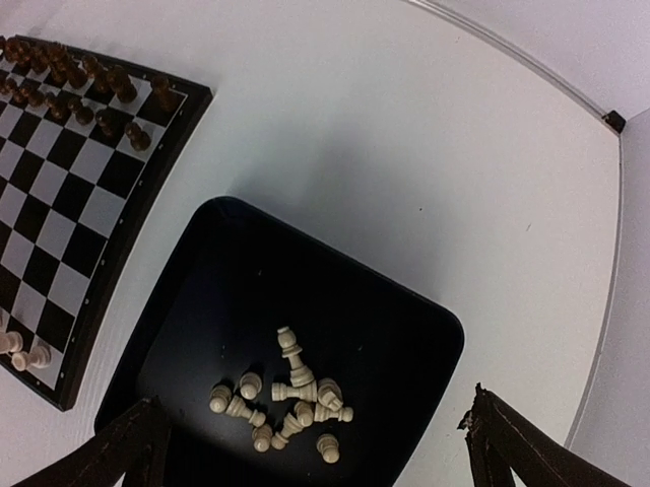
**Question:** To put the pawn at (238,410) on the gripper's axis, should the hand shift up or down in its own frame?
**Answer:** down

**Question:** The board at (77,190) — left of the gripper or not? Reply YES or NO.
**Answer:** YES

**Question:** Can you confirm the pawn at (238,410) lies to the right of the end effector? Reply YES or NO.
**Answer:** NO

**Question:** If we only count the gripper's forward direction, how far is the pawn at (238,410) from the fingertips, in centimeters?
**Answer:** approximately 8cm

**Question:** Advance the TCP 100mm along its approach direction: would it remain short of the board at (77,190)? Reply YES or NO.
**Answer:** YES

